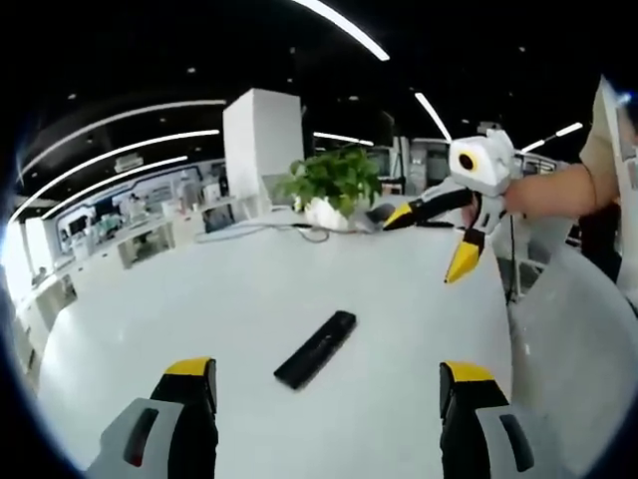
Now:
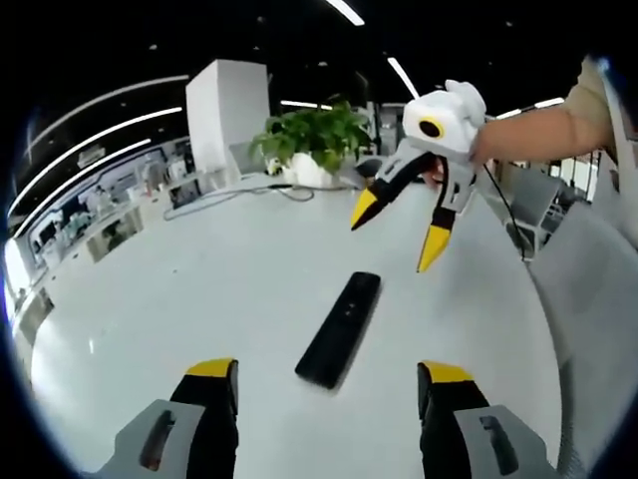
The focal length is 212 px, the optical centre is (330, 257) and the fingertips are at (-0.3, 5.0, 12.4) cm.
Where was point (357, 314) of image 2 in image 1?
[331, 342]
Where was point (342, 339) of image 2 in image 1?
[314, 358]
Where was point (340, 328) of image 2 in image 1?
[314, 351]
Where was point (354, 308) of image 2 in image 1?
[329, 339]
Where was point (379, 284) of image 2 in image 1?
[354, 323]
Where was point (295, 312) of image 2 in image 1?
[287, 335]
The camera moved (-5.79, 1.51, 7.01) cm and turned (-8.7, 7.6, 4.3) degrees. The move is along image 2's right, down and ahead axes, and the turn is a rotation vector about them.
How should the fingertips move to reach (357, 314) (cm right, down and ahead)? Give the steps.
Match in image 1: (331, 342)
Lens distortion: small
With the camera's turn undone = (331, 342) rotated by (8.7, -7.6, -4.3) degrees = (308, 308)
Shift in x = 308 - 357 = -49 px
Pixels from centre = 308 - 330 = -22 px
Depth = (focal length * move right - pixels from centre * move ahead) / shift = (212 * (-5.79) - (-22) * 7.01) / (-49) = (-1227.48 - (-154.22)) / (-49) = -1073.26 / (-49) = 21.9 cm
Right of the camera: about 2.8 cm
Down from the camera: about 6.1 cm
Offset = (right, down, depth) - fingertips = (2.8, 6.1, 21.9) - (-0.3, 5.0, 12.4) = (3.1, 1.1, 9.5) cm
If I closed now, would that point be between the fingertips? no
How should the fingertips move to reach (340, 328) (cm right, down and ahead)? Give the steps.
Match in image 1: (314, 351)
Lens distortion: small
With the camera's turn undone = (314, 351) rotated by (8.7, -7.6, -4.3) degrees = (293, 318)
Shift in x = 293 - 340 = -47 px
Pixels from centre = 293 - 330 = -37 px
Depth = (focal length * move right - pixels from centre * move ahead) / shift = (212 * (-5.79) - (-37) * 7.01) / (-47) = (-1227.48 - (-259.37)) / (-47) = -968.11 / (-47) = 20.6 cm
Right of the camera: about 1.0 cm
Down from the camera: about 7.2 cm
Offset = (right, down, depth) - fingertips = (1.0, 7.2, 20.6) - (-0.3, 5.0, 12.4) = (1.3, 2.2, 8.2) cm
If I closed now, would that point be between the fingertips? no
